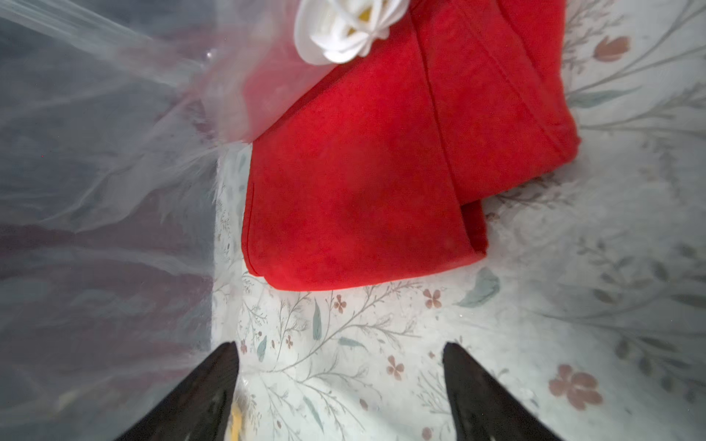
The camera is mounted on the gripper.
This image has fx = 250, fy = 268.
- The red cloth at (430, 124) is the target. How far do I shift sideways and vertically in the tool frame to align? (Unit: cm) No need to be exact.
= right by 5 and up by 7
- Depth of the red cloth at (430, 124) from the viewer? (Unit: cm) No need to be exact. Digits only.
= 14
